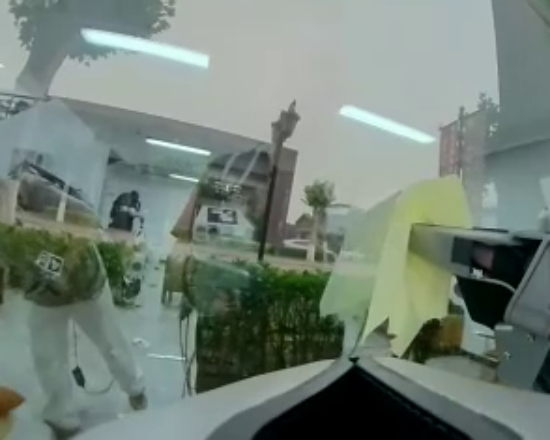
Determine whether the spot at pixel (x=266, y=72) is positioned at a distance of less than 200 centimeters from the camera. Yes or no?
Yes
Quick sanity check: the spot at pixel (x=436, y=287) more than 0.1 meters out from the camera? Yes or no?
Yes
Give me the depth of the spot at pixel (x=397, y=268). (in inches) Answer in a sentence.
In this image, the depth of the spot at pixel (x=397, y=268) is roughly 8.3 inches.
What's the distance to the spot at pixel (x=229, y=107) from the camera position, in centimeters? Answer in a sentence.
The spot at pixel (x=229, y=107) has a depth from the camera of 68.1 centimeters.
